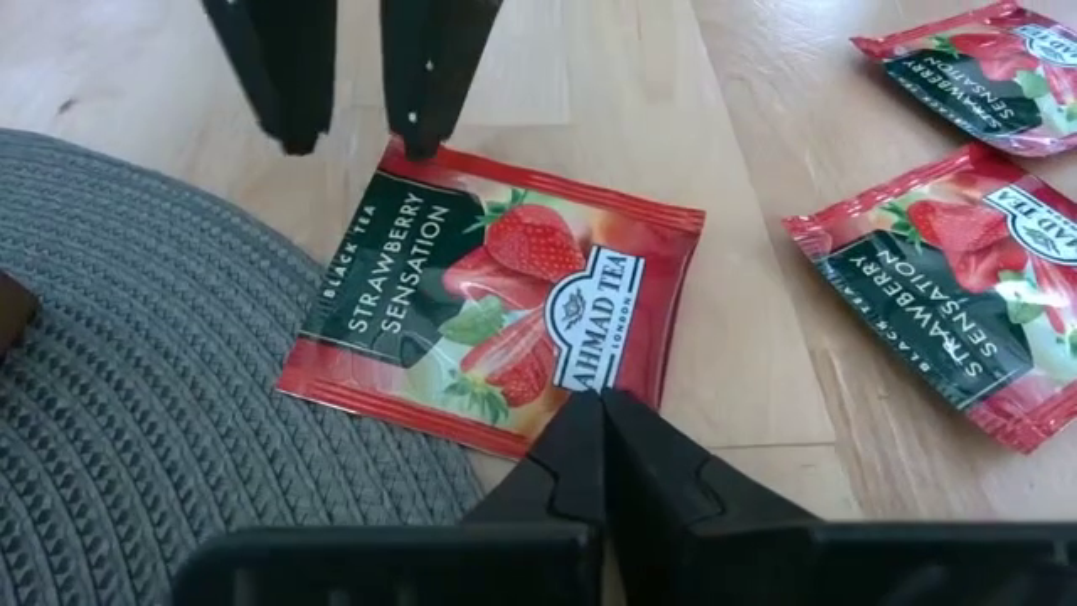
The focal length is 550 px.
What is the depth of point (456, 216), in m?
0.131
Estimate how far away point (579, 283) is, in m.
0.123
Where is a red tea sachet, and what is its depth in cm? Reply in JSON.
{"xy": [495, 302], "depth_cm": 12.0}
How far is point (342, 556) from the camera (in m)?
0.035
